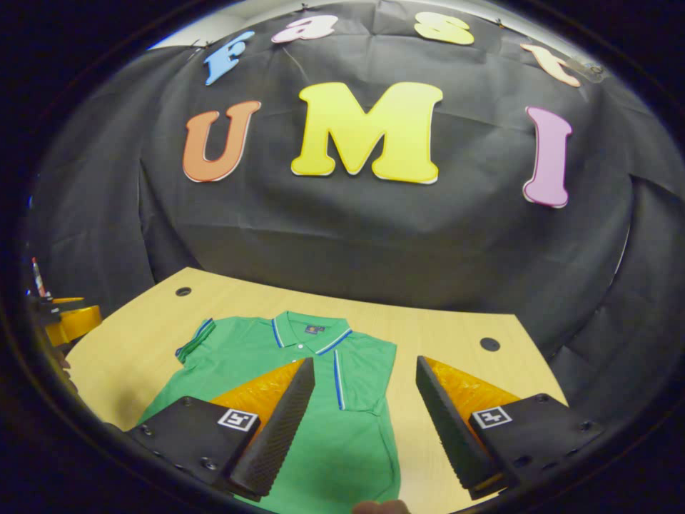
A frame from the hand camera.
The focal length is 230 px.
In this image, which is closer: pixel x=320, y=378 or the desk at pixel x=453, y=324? pixel x=320, y=378
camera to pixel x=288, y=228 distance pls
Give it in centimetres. 58.1
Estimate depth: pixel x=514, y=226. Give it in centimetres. 42.0
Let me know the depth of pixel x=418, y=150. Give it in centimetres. 42.7
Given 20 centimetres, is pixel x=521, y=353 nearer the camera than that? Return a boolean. false
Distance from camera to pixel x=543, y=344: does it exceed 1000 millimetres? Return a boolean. false
